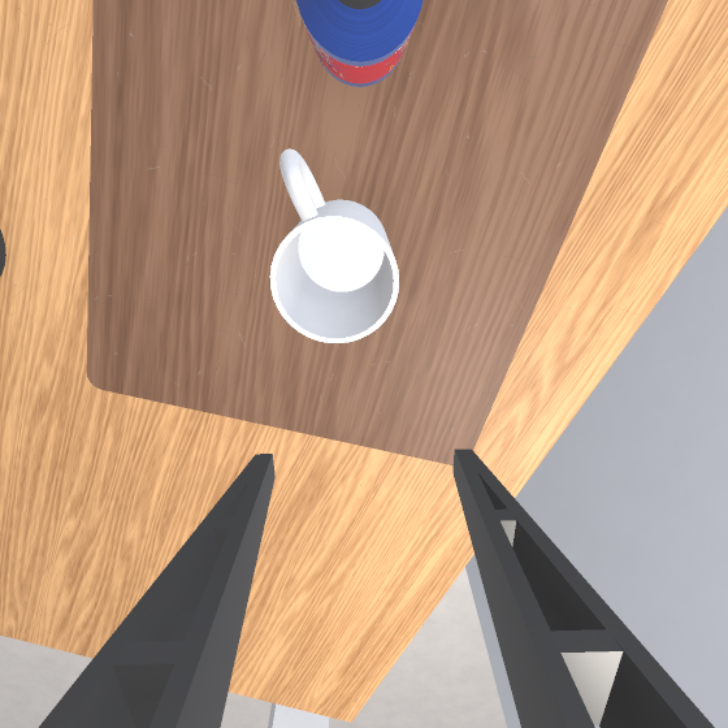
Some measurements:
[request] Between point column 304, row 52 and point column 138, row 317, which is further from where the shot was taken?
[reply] That's point column 138, row 317.
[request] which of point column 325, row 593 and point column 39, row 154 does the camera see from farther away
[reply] Point column 325, row 593 is further away.
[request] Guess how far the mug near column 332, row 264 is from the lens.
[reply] Roughly 0.336 m.
